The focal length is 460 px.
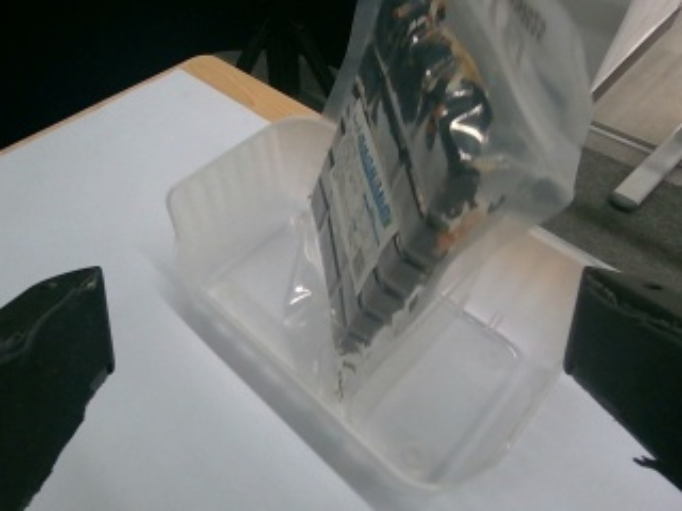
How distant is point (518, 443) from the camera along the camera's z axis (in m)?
0.291

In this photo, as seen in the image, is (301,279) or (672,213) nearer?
(301,279)

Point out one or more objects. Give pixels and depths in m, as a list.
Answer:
- bag (440, 150): 0.176 m
- tub (214, 218): 0.328 m

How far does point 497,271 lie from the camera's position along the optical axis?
0.305 metres

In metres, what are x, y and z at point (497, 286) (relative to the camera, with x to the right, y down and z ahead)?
(0.101, 0.020, 0.312)

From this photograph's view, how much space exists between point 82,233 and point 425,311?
0.295 meters

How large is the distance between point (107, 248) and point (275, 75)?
1.355 metres

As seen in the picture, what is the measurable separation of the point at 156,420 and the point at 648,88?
6.474ft

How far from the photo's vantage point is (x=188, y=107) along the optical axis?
19.66 inches

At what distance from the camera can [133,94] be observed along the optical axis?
51.2cm

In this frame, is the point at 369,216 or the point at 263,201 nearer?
the point at 369,216

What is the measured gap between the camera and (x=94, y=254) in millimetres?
369

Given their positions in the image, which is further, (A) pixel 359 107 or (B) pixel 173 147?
(B) pixel 173 147

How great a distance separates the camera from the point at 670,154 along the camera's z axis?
1.431m

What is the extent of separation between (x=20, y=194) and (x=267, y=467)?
348 mm

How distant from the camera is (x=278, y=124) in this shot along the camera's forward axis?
333 mm

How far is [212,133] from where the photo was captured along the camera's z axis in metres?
0.473

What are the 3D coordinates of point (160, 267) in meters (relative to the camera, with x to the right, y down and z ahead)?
(-0.146, 0.010, 0.361)
